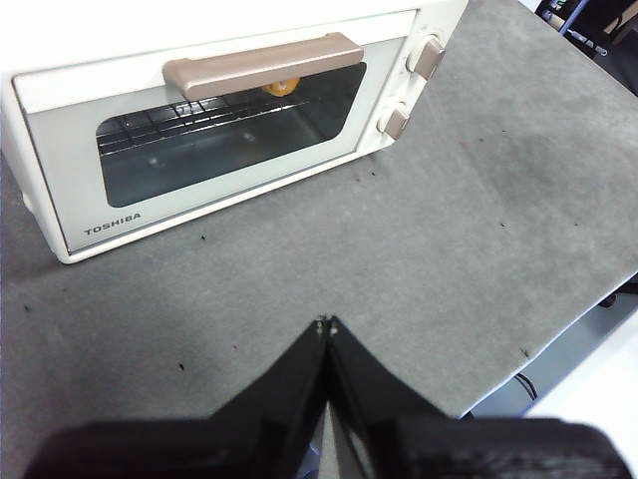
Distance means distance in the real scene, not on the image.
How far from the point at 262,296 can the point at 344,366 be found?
309 mm

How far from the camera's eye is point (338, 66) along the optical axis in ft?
1.030

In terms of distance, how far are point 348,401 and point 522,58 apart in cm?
86.2

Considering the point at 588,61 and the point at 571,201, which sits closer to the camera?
the point at 571,201

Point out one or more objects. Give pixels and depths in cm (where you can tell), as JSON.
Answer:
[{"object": "oven", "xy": [69, 235], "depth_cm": 32.3}, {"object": "corn", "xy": [279, 88]}, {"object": "grey table", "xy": [419, 249], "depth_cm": 48.0}]

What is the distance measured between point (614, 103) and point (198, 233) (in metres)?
0.764

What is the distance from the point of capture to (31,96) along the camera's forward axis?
0.228 metres

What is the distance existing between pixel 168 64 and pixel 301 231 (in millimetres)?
223

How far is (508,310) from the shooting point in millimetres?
468

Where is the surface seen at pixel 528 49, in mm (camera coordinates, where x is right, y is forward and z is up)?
(367, 825, 346)

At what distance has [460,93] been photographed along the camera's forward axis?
68.1 centimetres

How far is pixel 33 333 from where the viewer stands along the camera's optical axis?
333 mm

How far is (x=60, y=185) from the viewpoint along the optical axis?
28.3 cm

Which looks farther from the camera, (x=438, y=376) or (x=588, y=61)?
(x=588, y=61)

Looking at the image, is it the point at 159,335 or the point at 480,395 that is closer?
the point at 159,335

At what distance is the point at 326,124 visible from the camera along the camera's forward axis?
0.454 metres

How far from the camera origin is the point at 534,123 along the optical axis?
68.9 centimetres

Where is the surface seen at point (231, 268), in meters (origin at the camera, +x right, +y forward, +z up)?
(-0.085, 0.407, -0.026)
